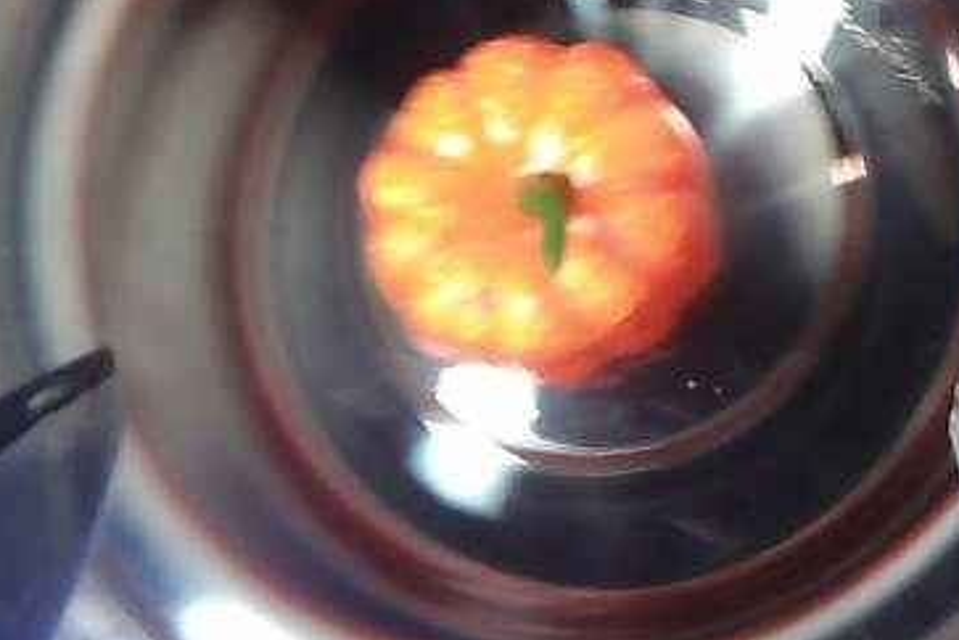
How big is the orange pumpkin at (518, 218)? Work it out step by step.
Actual size ~ 7.4 cm
Edges: (382, 287), (692, 132)
Size in the image = sqrt((692 - 382)**2 + (287 - 132)**2) = 347 px
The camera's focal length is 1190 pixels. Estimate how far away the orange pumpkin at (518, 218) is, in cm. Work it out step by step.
Depth = focal length * actual size / size in the image = 1190 * 7.4 / 347 = 25.4 cm
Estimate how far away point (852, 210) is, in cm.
31.5
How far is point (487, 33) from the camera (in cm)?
32.8
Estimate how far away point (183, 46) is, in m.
0.272
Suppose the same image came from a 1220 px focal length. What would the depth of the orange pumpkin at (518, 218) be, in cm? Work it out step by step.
Depth = focal length * actual size / size in the image = 1220 * 7.4 / 347 = 26.0 cm
